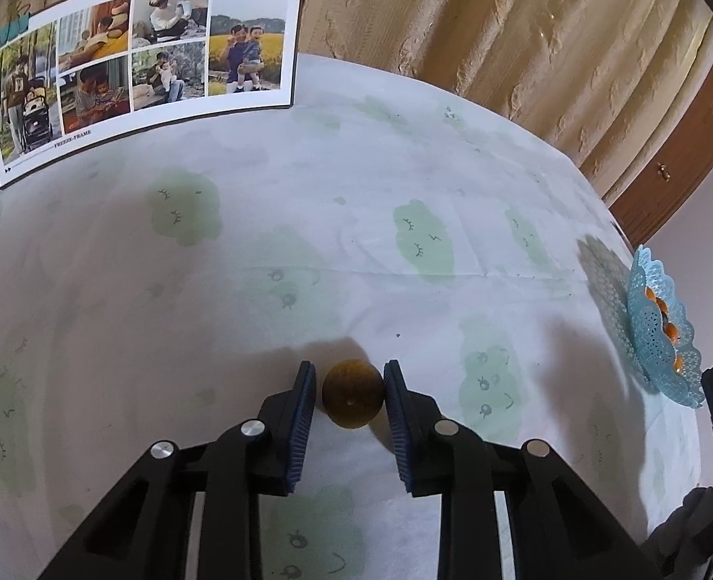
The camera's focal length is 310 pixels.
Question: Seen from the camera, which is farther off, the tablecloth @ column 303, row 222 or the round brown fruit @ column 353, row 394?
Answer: The tablecloth, it's more distant.

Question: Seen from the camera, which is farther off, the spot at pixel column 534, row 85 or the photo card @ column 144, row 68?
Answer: The spot at pixel column 534, row 85, it's more distant.

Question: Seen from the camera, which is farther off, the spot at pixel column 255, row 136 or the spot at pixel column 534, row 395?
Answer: The spot at pixel column 255, row 136, it's more distant.

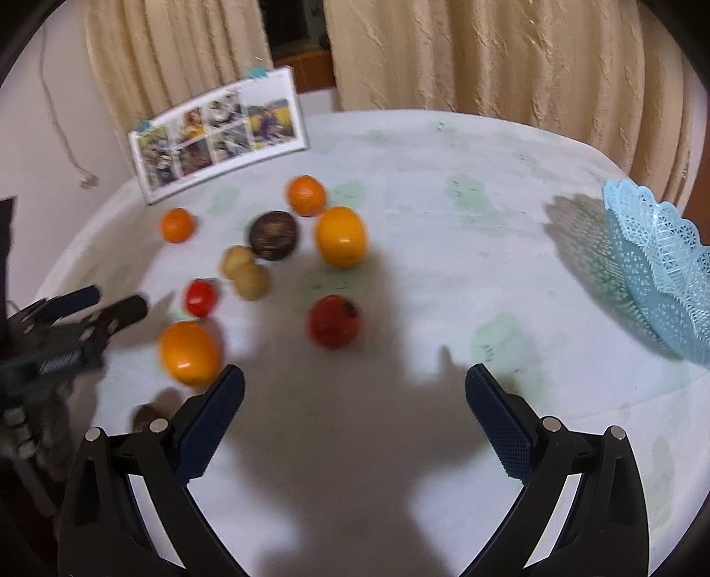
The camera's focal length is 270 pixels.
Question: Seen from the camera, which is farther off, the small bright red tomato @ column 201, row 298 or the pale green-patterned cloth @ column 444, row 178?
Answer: The pale green-patterned cloth, it's more distant.

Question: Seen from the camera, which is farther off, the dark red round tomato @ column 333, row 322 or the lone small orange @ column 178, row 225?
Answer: The lone small orange, it's more distant.

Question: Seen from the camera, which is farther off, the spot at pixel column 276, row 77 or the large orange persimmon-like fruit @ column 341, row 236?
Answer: The spot at pixel column 276, row 77, it's more distant.

